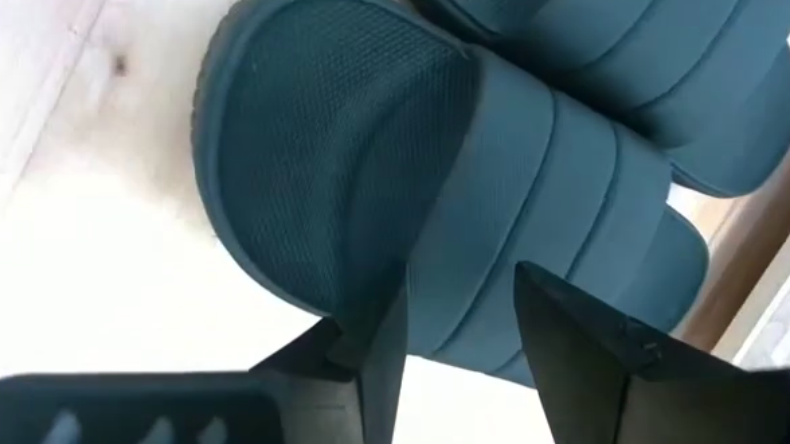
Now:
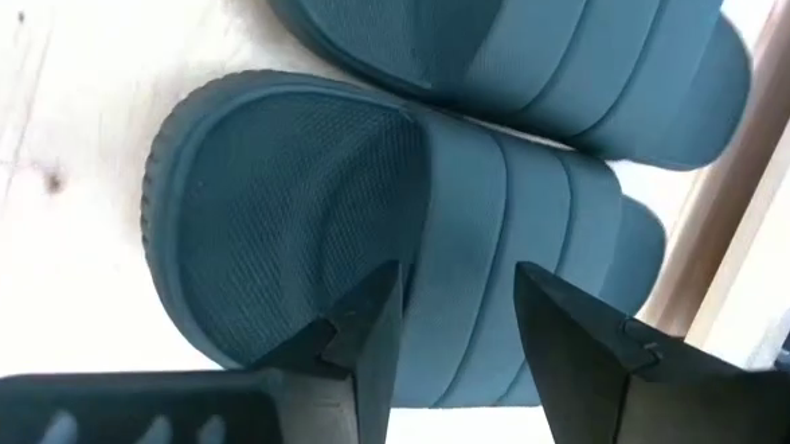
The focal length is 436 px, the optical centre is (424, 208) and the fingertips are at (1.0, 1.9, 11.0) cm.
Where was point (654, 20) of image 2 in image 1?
[734, 11]
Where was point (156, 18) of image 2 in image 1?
out of view
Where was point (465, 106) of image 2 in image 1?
[526, 59]
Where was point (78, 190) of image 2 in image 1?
[141, 75]
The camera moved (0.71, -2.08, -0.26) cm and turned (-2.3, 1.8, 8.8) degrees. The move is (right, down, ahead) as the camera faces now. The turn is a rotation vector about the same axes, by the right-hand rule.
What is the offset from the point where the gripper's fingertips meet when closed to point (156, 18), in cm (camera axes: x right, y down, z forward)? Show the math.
Same point in image 1: out of view, so can't triangulate
Depth ≈ 10.4 cm
Right of the camera = (x - centre x) × depth / focal length = (156 - 424) × 10.4 / 436 = -6.4 cm
Down from the camera = (y - centre y) × depth / focal length = (18 - 208) × 10.4 / 436 = -4.5 cm
Offset = (right, down, depth) - fingertips = (-6.4, -4.5, 10.4) - (1.0, 1.9, 11.0) = (-7.4, -6.4, -0.6) cm
If I closed now, would that point be between the fingertips? no
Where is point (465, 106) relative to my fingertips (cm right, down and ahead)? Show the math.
Same point in image 1: (526, 59)
Lens distortion: small
Without the rotation = (526, 59) rotated by (2.3, -1.8, -8.8) degrees = (488, 27)
Disparity in y = 27 - 106 = -79 px
Pixels from centre = 27 - 208 = -181 px
Depth = (focal length × move down - pixels from centre × move ahead) / disparity = (436 × (-2.08) - (-181) × (-0.26)) / (-79) = (-906.88 - 47.06) / (-79) = -953.94 / (-79) = 12.1 cm
Right of the camera = (x - centre x) × depth / focal length = (465 - 424) × 12.1 / 436 = 1.1 cm
Down from the camera = (y - centre y) × depth / focal length = (106 - 208) × 12.1 / 436 = -2.8 cm
Offset = (right, down, depth) - fingertips = (1.1, -2.8, 12.1) - (1.0, 1.9, 11.0) = (0.1, -4.7, 1.1) cm
If I closed now, would that point be between the fingertips? no
